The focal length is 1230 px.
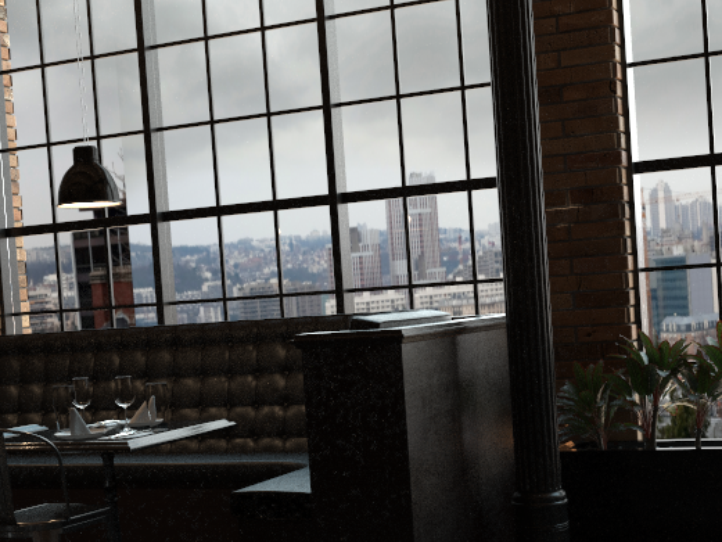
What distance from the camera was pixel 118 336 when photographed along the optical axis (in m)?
7.16

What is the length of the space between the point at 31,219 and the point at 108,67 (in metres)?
1.13

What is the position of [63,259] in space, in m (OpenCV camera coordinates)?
(-1.92, -0.07, 8.01)

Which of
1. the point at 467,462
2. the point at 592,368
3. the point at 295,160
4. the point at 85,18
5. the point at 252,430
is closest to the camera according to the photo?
the point at 467,462

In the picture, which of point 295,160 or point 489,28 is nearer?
point 489,28

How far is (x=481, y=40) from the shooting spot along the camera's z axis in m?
6.83

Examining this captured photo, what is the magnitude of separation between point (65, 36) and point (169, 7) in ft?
2.59

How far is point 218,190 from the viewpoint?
7.51 metres

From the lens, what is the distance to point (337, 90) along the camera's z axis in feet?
23.6

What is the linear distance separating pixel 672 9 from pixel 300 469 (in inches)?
119

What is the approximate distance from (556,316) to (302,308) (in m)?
1.61

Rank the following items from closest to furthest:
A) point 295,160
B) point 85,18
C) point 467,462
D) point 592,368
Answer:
point 467,462 < point 592,368 < point 295,160 < point 85,18

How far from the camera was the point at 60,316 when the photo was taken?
8.00 metres

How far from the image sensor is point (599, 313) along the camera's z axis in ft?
20.8

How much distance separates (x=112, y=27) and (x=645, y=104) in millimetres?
3395

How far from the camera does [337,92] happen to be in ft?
23.6

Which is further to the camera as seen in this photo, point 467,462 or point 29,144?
point 29,144

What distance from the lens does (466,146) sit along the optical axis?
22.5 feet

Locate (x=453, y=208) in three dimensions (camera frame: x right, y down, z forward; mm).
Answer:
(521, -346, 6898)

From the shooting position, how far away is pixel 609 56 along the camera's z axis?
6.32 m

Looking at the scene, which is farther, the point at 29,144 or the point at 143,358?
the point at 29,144

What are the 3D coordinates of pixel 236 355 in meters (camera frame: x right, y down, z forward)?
(-0.69, 0.47, 6.80)

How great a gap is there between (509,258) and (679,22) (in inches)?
73.5
